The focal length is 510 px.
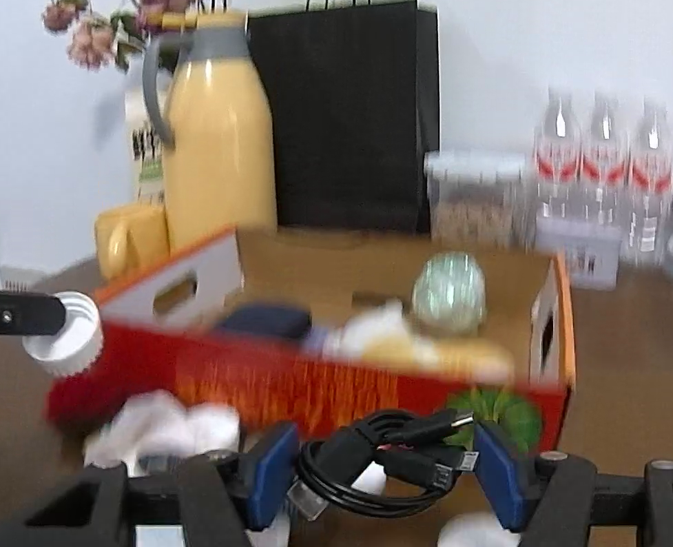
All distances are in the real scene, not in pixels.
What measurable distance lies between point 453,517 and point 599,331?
280 mm

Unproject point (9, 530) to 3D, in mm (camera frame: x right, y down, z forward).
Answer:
(-51, 37, 58)

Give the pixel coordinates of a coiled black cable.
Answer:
(379, 458)

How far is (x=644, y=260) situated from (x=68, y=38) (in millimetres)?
1160

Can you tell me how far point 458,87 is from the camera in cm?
66.9

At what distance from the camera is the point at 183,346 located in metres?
0.308

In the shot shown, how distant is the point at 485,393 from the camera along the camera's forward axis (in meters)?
0.245

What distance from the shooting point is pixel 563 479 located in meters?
0.080

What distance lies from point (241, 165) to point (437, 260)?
27.1 cm

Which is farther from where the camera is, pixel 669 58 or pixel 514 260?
pixel 669 58

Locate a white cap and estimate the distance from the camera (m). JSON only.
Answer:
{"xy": [66, 332], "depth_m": 0.219}

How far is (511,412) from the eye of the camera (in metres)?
0.243

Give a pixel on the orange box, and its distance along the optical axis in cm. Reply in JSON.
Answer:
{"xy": [317, 379], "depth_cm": 27.9}

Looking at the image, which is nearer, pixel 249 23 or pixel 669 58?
pixel 669 58

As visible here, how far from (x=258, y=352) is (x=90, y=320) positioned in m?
0.099

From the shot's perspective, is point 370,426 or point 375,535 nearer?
point 370,426

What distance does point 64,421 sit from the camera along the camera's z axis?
0.329 m

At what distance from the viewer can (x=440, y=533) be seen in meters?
0.232

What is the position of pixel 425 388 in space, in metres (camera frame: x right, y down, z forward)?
(0.045, 0.059, 0.256)

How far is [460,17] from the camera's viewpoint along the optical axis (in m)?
0.634
